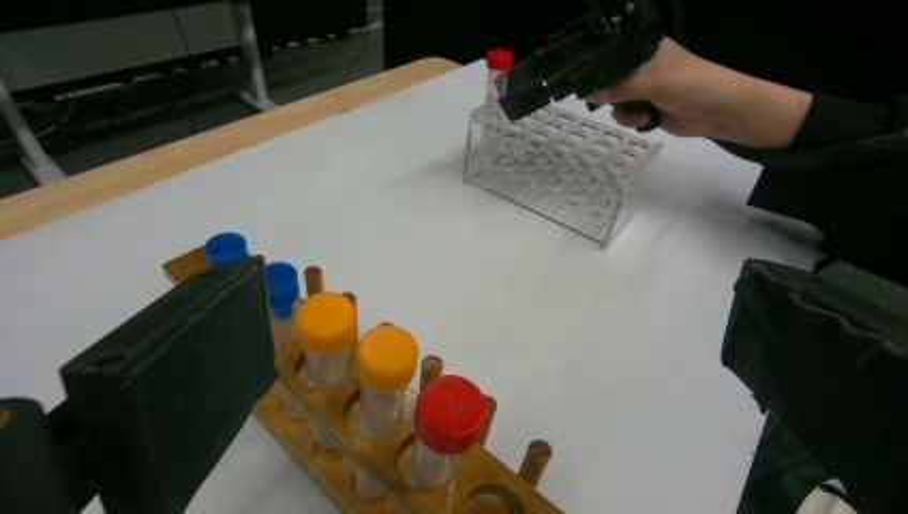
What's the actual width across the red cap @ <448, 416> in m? 0.02 m.
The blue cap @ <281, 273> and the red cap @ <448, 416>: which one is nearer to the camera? The red cap.
